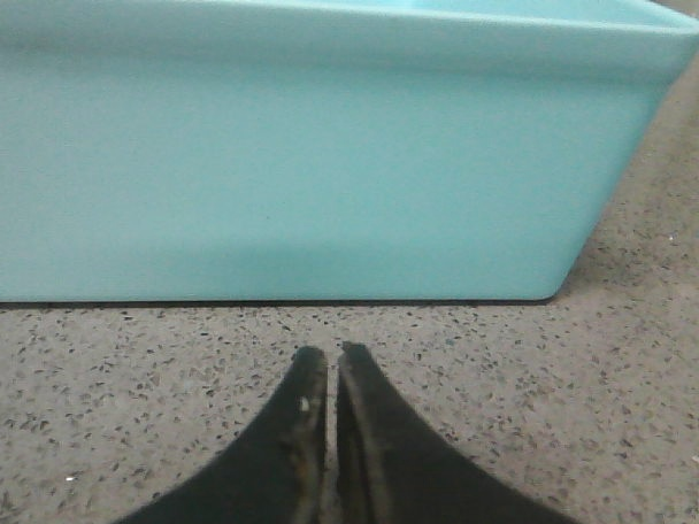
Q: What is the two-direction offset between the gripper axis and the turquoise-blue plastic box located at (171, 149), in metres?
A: Go 0.043 m left and 0.043 m up.
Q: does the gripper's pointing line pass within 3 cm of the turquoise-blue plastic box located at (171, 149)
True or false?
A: false
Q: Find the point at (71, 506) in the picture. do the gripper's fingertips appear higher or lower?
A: In the picture, the gripper's fingertips appear higher than the point at (71, 506).
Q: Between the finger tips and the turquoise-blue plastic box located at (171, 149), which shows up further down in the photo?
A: The finger tips are further down in the photo.
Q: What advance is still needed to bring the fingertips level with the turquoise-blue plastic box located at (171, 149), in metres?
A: That'd be 0.061 m.
